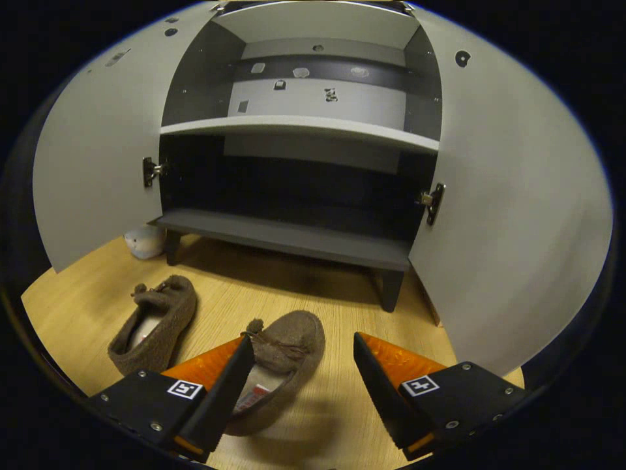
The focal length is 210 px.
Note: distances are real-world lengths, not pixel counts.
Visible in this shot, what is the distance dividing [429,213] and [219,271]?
0.391 m

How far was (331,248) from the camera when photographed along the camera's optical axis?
30.7 cm

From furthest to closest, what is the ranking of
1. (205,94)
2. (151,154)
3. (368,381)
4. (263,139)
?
(263,139) → (205,94) → (151,154) → (368,381)

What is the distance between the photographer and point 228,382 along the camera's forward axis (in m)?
0.076

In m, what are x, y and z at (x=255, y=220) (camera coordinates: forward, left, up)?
(0.363, 0.102, 0.030)

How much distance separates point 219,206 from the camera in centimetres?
40.7

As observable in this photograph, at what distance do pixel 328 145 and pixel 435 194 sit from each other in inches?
13.96

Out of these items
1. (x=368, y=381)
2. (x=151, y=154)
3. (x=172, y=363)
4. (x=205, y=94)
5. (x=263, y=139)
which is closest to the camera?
(x=368, y=381)

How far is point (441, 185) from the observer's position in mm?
225

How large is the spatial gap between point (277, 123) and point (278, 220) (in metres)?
0.196

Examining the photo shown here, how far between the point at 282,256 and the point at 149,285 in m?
0.303

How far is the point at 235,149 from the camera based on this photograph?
0.525 m

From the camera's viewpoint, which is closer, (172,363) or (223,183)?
(172,363)

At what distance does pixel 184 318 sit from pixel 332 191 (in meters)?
0.482

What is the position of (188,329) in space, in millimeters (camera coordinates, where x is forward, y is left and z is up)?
(236, 182, -159)

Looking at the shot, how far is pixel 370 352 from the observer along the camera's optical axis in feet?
0.356

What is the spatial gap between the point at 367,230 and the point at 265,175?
13.31 inches

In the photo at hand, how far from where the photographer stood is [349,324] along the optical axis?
12.37 inches

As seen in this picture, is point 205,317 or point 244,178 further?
point 244,178

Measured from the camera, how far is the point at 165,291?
0.745 ft

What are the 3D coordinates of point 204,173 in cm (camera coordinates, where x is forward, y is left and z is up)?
(46.0, 27.5, 18.0)

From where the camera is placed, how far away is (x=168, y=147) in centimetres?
29.7

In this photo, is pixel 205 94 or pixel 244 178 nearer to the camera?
pixel 205 94
